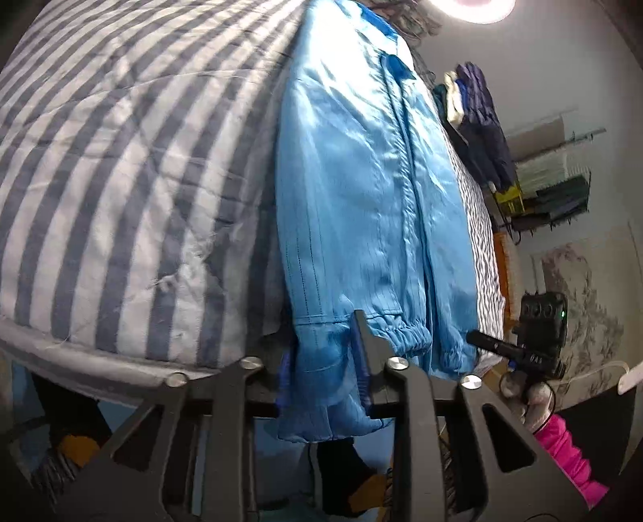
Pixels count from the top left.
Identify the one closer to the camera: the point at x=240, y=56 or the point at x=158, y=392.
The point at x=158, y=392.
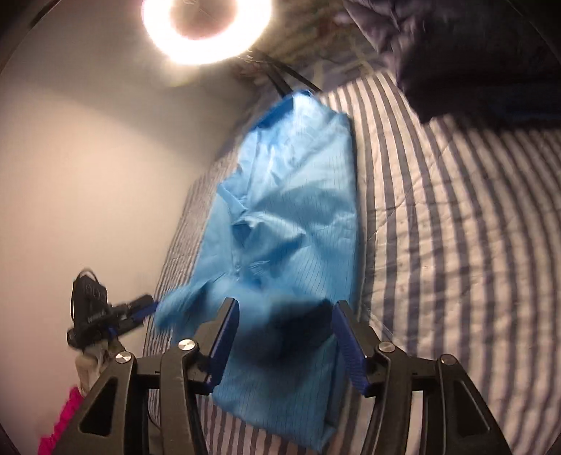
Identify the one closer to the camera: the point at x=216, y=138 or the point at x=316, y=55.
The point at x=316, y=55.
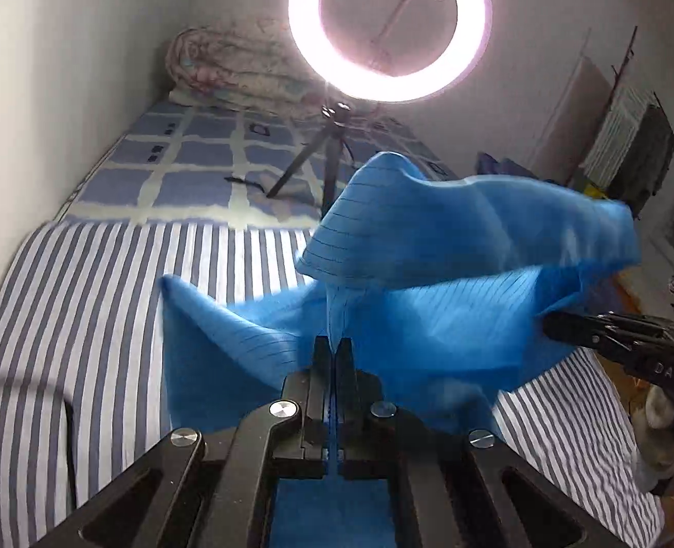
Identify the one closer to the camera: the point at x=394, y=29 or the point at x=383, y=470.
The point at x=383, y=470.
